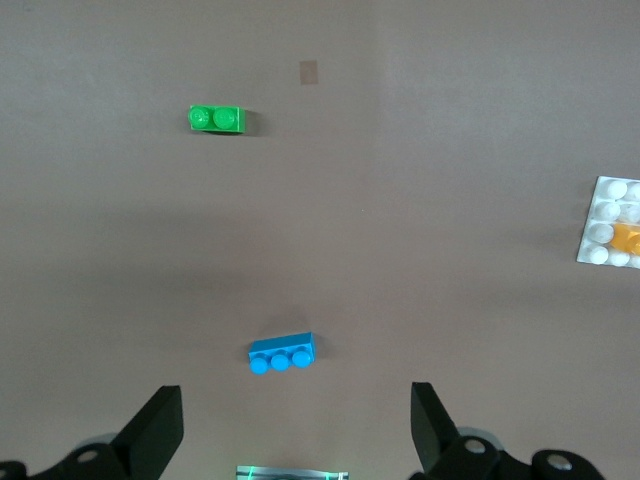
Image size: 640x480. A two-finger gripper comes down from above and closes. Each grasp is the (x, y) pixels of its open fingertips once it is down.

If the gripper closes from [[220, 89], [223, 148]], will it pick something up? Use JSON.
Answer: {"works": true}

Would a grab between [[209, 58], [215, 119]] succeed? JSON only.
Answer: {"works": false, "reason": "finger_hits_object"}

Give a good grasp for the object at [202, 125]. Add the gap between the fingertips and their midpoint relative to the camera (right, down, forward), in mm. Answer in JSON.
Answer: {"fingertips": [[219, 99], [219, 138]], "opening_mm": 51, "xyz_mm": [-137, -166, 512]}

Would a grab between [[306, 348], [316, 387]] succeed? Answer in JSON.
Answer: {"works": false, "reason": "finger_hits_object"}

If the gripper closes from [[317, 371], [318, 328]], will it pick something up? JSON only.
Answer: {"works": false, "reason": "slips"}

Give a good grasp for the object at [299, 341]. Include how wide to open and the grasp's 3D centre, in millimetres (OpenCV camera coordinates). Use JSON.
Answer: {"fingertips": [[286, 372], [293, 327]], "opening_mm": 78, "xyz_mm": [-51, 162, 593]}

